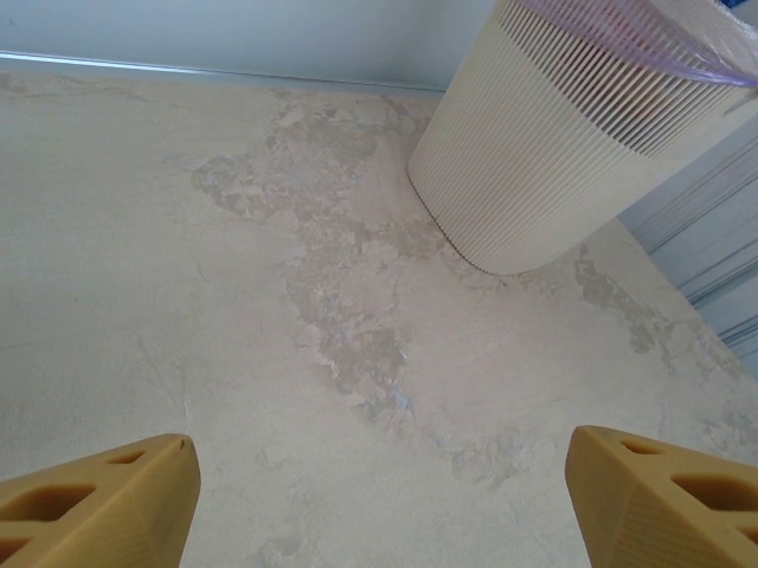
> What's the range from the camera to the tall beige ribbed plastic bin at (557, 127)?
0.390 metres
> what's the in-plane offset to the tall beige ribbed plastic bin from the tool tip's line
0.152 metres to the right and 0.018 metres up
